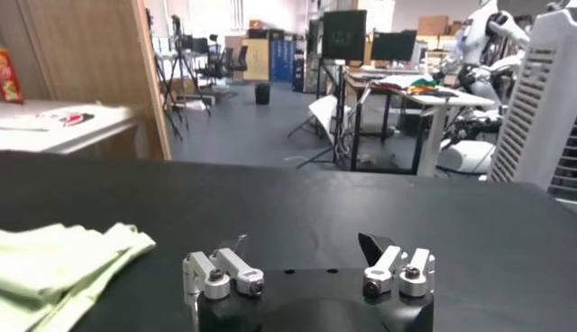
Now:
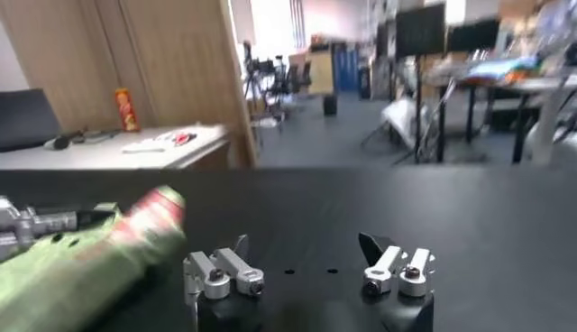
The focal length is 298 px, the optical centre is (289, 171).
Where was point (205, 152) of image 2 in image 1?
[100, 137]
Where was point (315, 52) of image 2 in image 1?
[253, 38]
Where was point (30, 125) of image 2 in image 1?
out of view
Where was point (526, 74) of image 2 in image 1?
[425, 88]
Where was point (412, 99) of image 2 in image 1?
[337, 97]
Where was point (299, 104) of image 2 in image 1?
[232, 89]
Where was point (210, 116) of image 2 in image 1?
[118, 95]
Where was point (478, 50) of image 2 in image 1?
[396, 59]
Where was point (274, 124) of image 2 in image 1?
[203, 107]
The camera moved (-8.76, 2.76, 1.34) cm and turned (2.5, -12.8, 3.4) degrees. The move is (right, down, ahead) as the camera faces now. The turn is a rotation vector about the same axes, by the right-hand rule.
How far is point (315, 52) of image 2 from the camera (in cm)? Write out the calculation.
Same point in image 1: (253, 38)
Lens distortion: small
Corrected for the turn = (253, 38) rotated by (-2.5, 12.8, -3.4) degrees = (313, 54)
Shift in x = 313 - 315 = -2 px, too small to triangulate
Depth ~ 723.4 cm
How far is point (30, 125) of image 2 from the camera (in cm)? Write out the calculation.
Same point in image 1: out of view, so can't triangulate
Depth ~ 135.4 cm
